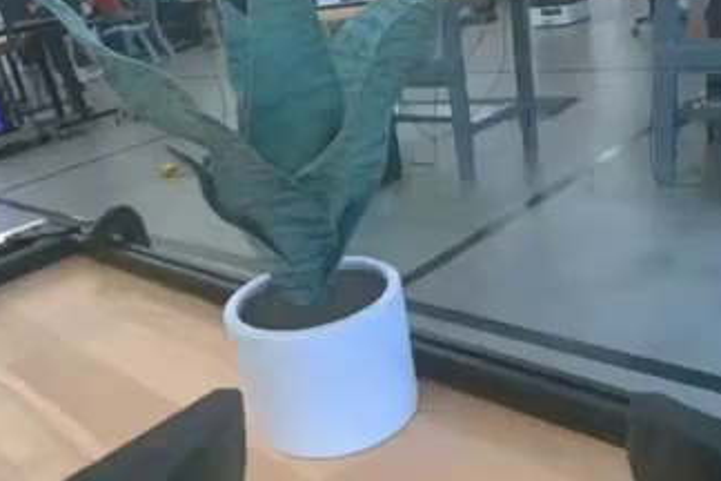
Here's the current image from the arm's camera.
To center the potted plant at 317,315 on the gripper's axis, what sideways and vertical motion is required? Move 4.3 centimetres left and 7.5 centimetres down.
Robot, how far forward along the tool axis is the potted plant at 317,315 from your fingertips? Around 24.9 centimetres to go.
